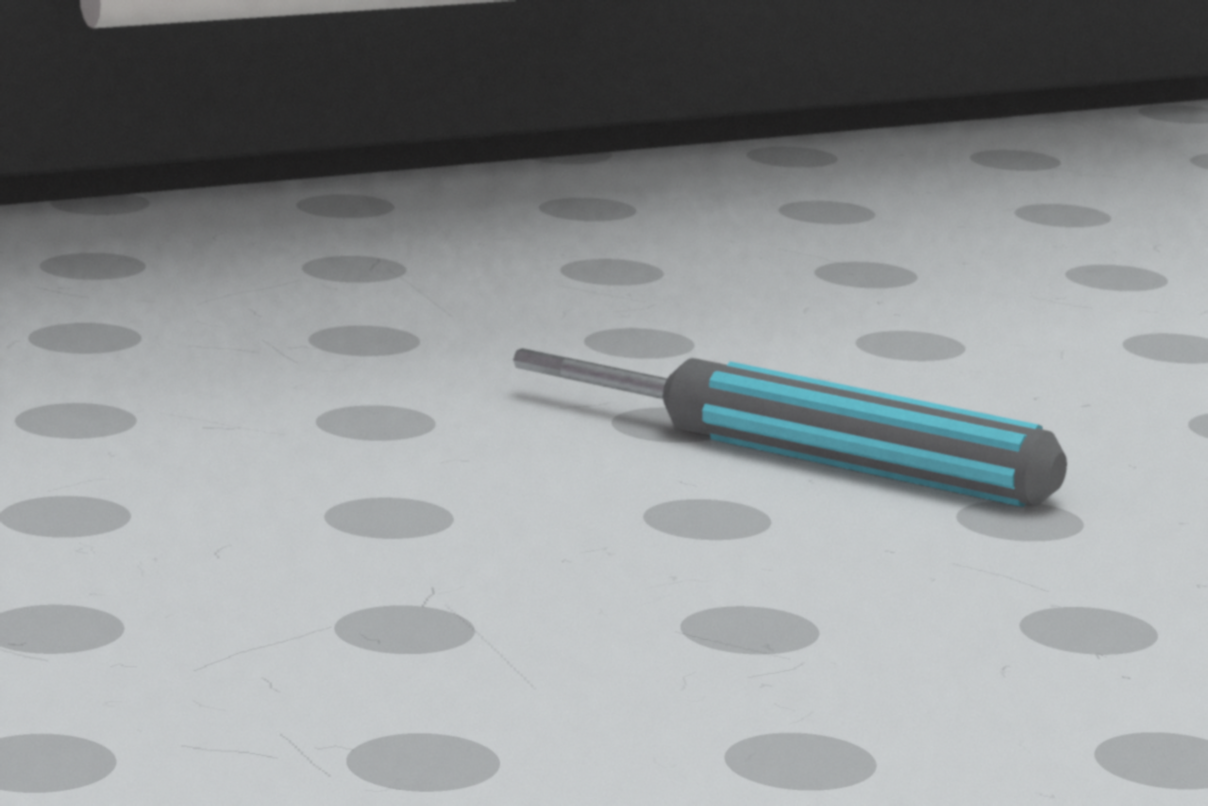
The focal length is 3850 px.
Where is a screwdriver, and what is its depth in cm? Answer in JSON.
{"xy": [842, 426], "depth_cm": 63.6}
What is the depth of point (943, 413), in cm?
63.1
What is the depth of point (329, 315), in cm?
72.1
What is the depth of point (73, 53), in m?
0.778
